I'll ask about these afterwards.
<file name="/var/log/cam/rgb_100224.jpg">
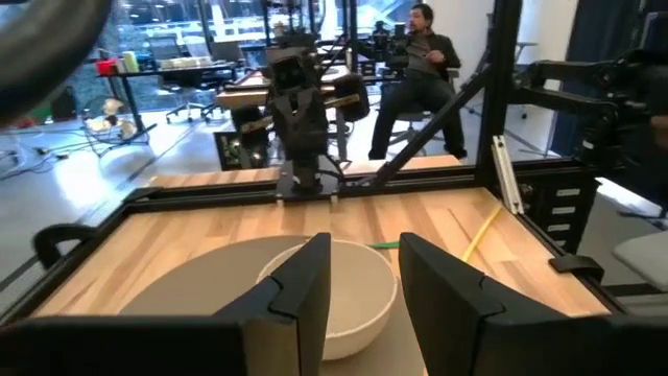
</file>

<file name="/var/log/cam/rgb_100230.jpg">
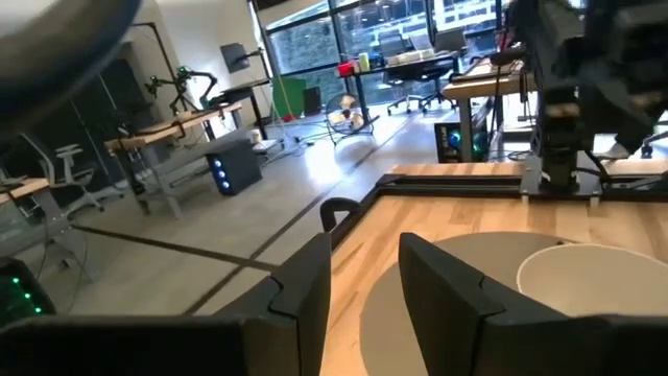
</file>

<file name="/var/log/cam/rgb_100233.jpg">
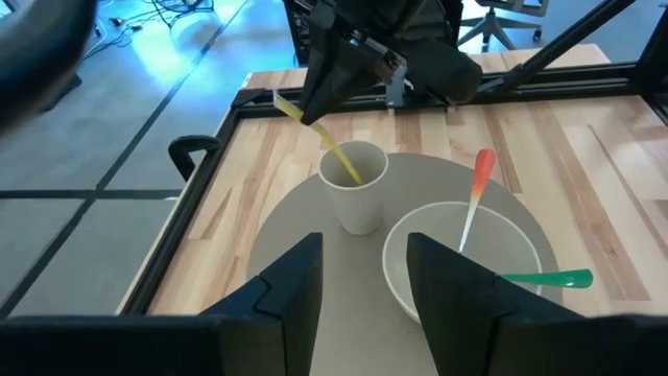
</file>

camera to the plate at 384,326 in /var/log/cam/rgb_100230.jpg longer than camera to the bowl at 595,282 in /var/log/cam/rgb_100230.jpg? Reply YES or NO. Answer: YES
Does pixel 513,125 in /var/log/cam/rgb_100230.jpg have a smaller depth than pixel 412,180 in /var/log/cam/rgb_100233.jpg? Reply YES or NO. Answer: NO
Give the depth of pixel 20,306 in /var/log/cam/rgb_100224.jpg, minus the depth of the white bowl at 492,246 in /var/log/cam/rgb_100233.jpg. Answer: 7.5 cm
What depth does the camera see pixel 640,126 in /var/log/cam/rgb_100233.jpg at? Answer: approximately 52.0 cm
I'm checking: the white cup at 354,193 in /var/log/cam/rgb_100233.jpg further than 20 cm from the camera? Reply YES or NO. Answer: YES
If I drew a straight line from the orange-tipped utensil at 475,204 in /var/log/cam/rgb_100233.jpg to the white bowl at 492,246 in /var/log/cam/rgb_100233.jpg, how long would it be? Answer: approximately 5.1 cm
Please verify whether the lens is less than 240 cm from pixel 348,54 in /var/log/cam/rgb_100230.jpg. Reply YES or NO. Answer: NO
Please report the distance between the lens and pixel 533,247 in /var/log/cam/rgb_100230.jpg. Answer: approximately 52.6 cm
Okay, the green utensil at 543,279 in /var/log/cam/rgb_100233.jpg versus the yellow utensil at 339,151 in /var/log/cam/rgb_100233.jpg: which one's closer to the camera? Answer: the green utensil
